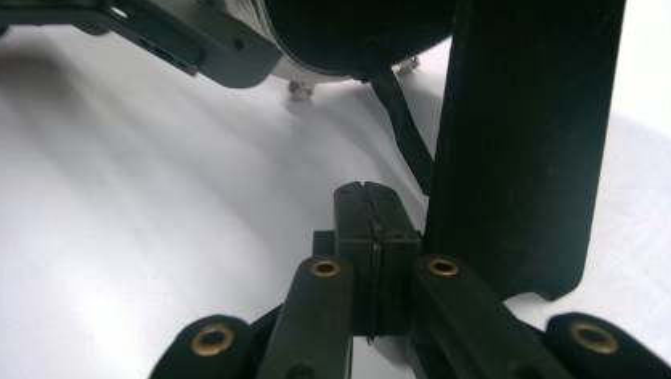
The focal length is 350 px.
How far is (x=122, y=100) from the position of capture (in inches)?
6.26

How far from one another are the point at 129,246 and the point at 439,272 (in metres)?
0.108

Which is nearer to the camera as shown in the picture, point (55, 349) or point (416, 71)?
point (55, 349)

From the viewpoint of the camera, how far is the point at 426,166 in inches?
5.27

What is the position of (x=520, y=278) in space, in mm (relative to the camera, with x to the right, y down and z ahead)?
(50, 24, 94)

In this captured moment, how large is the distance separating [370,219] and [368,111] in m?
0.091

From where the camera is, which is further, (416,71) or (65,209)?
(416,71)

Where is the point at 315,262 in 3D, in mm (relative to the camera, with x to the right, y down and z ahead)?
(-4, 14, 68)

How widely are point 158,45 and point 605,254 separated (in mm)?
166

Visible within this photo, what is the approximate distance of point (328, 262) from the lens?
68 millimetres

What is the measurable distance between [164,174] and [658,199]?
20.6 centimetres

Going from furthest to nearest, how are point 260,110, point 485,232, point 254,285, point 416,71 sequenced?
point 416,71
point 260,110
point 254,285
point 485,232

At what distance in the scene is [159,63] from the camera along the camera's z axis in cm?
17.4

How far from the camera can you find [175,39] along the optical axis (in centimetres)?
8.9

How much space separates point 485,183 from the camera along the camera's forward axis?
0.083 metres

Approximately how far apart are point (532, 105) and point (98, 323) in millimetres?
148

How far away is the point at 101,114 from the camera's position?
154 mm

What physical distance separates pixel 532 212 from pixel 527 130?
22mm

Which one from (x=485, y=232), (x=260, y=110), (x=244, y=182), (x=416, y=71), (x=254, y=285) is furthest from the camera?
(x=416, y=71)

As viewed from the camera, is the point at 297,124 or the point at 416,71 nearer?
the point at 297,124

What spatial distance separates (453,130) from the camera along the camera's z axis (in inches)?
3.09

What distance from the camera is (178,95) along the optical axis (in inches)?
6.39

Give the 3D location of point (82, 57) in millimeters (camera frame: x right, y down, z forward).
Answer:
(-127, -66, 173)
